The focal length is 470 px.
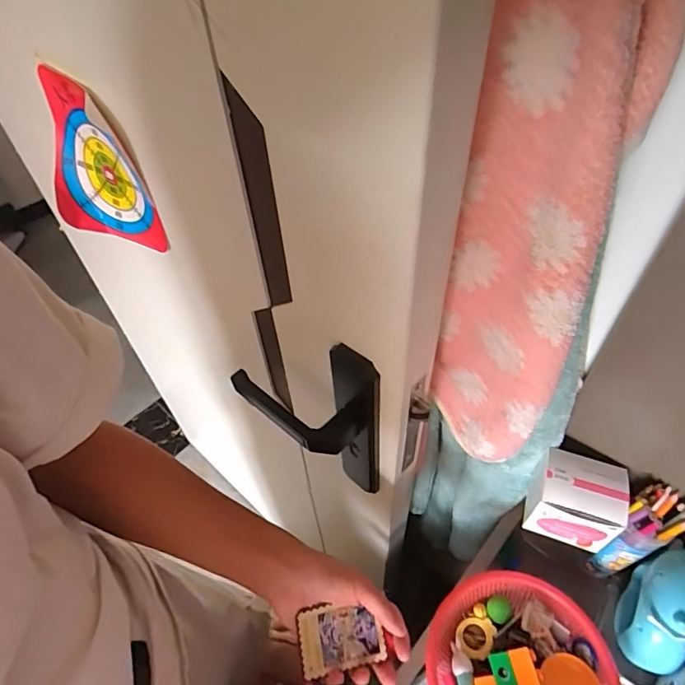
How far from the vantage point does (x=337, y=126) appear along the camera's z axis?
247 mm

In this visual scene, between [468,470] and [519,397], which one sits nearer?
[519,397]

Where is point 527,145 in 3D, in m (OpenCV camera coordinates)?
(0.115, -0.122, 0.293)

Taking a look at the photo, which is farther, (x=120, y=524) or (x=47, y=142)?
(x=47, y=142)

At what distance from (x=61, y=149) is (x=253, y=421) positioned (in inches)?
18.01

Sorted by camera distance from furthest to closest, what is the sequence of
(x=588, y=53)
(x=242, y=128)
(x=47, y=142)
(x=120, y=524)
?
(x=47, y=142)
(x=120, y=524)
(x=242, y=128)
(x=588, y=53)

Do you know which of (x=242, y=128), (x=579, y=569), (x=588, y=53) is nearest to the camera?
(x=588, y=53)

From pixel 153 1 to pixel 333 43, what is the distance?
0.201 metres

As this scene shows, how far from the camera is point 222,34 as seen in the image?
26.7 cm

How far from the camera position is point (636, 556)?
489 mm

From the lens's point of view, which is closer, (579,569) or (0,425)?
(0,425)

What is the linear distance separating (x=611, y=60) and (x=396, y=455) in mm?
354

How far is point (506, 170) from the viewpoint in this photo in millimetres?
307

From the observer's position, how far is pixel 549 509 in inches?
18.73

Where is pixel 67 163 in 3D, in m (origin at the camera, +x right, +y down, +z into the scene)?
(-0.303, -0.198, 0.521)

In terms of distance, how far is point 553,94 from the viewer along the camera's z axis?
268mm

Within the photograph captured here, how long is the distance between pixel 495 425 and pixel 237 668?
42.8 centimetres

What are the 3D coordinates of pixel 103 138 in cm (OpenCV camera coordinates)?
(-24.2, -20.7, 47.8)

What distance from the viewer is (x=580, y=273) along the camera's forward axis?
0.314m

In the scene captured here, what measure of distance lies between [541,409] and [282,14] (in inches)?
13.36

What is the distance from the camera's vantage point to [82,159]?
51.7cm

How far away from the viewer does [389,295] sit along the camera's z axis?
12.76 inches

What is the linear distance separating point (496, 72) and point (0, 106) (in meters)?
0.896
